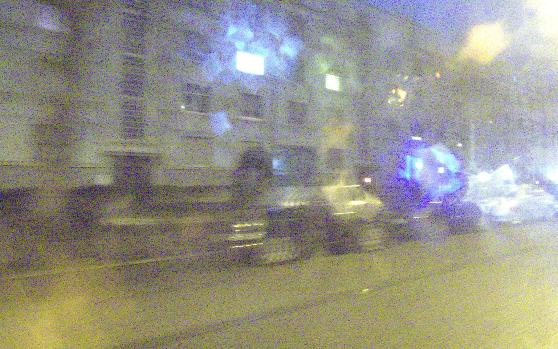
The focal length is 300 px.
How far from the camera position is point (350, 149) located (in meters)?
24.4

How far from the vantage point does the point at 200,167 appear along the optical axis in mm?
18030

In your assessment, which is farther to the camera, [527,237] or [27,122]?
[27,122]

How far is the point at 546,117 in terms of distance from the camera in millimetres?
22681

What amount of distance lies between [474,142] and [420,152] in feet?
35.3

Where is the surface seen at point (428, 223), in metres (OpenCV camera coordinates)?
(3.87, 1.21, 7.85)

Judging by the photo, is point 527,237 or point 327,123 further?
point 327,123

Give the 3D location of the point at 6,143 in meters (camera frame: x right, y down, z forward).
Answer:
(-12.15, -1.32, 13.55)

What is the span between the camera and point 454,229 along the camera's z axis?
29.4ft

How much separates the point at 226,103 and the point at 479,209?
14498 mm

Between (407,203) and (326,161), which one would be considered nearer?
(407,203)

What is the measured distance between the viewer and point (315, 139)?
22.5 metres

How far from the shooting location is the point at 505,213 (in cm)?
1030

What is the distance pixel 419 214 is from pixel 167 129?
13994 millimetres

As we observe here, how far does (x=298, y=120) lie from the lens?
71.9 ft

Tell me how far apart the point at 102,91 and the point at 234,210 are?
1011cm

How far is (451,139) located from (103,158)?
31.8m

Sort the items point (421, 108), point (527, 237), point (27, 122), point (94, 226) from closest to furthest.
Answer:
1. point (527, 237)
2. point (94, 226)
3. point (27, 122)
4. point (421, 108)

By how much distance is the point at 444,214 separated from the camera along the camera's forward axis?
8169 millimetres

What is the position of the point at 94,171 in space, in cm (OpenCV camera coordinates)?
(-926, -13, 1527)

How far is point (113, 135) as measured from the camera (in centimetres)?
1591

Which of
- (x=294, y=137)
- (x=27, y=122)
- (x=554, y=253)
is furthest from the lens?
(x=294, y=137)

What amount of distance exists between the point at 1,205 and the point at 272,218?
25.7 ft
